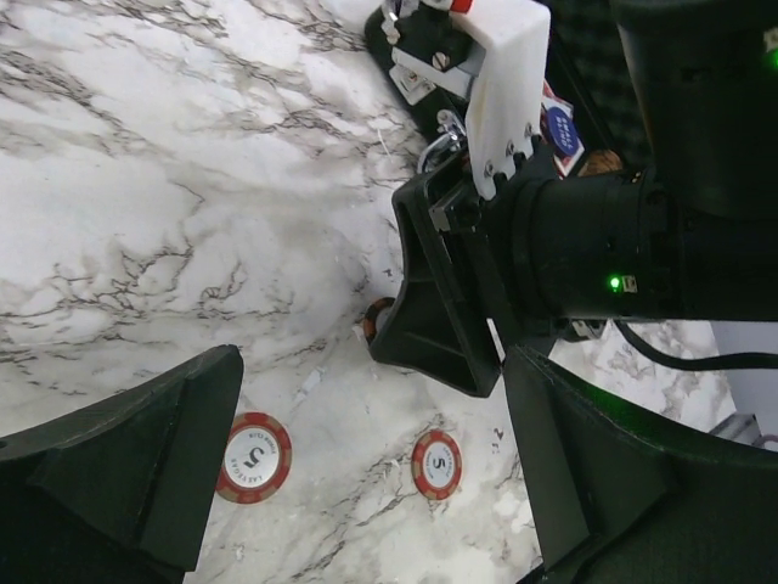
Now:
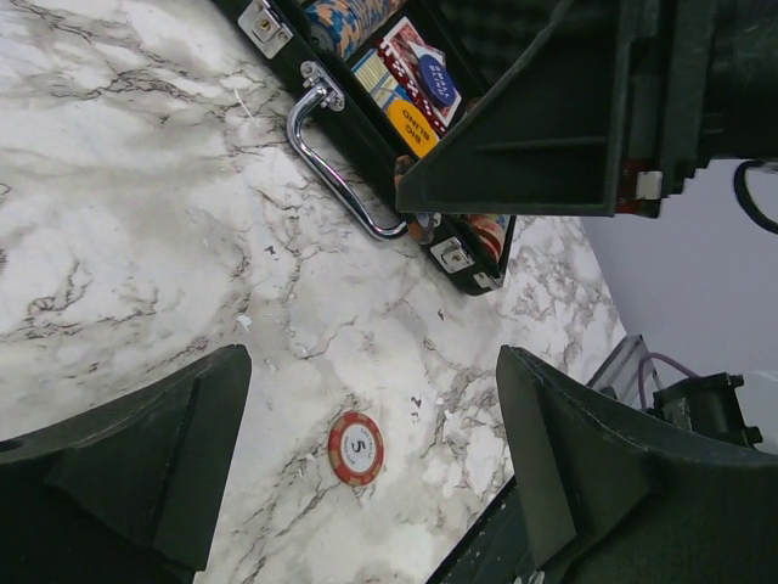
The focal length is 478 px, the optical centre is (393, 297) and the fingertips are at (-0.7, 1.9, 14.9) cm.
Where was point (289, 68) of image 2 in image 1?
[427, 114]
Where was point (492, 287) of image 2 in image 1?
[590, 337]
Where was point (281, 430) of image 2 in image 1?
[373, 432]
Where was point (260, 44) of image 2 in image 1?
[405, 92]
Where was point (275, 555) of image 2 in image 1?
[352, 542]
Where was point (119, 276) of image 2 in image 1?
[267, 278]
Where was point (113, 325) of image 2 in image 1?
[257, 317]
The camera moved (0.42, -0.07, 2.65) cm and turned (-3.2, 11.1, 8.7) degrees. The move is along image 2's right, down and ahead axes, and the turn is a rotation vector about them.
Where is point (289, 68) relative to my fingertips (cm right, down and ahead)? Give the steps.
Match in image 1: (427, 114)
Lens distortion: small
With the camera's turn undone = (427, 114) rotated by (3.2, -11.1, -8.7) degrees = (303, 85)
Parallax in y = 85 − 68 = 17 px
Pixels from centre = 85 − 297 = -212 px
Depth = (focal length × move down − pixels from centre × move ahead) / parallax = (478 × (-0.07) − (-212) × 2.65) / 17 = (-33.46 − (-561.8)) / 17 = 528.34 / 17 = 31.1 cm
Right of the camera = (x − centre x) × depth / focal length = (289 − 393) × 31.1 / 478 = -6.8 cm
Down from the camera = (y − centre y) × depth / focal length = (68 − 297) × 31.1 / 478 = -14.9 cm
Offset = (right, down, depth) − fingertips = (-6.8, -14.9, 31.1) − (-0.7, 1.9, 14.9) = (-6.1, -16.8, 16.2) cm
Is that point where the fingertips would close? no
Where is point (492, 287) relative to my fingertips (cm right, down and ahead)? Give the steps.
Match in image 1: (590, 337)
Lens distortion: small
With the camera's turn undone = (590, 337) rotated by (3.2, -11.1, -8.7) degrees = (490, 287)
Parallax in x = 490 − 492 = -2 px, too small to triangulate
Depth ≈ 38.0 cm
Right of the camera = (x − centre x) × depth / focal length = (492 − 393) × 38.0 / 478 = 7.9 cm
Down from the camera = (y − centre y) × depth / focal length = (287 − 297) × 38.0 / 478 = -0.8 cm
Offset = (right, down, depth) − fingertips = (7.9, -0.8, 38.0) − (-0.7, 1.9, 14.9) = (8.6, -2.7, 23.1) cm
Is that point where the fingertips would close? no
